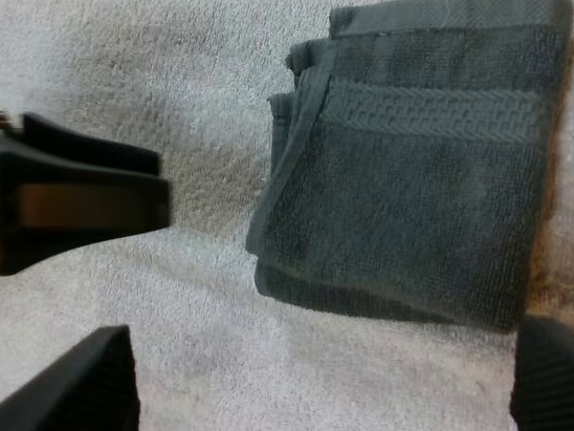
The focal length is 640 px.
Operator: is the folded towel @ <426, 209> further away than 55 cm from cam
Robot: no
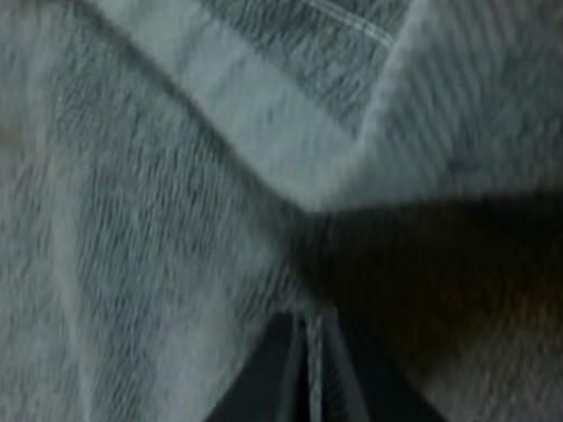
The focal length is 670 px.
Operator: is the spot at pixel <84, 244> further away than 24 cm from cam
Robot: no
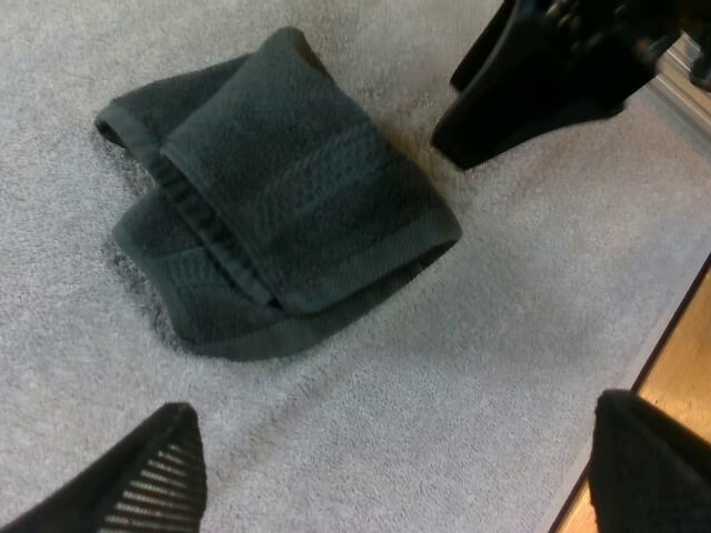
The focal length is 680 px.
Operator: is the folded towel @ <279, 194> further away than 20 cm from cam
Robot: yes
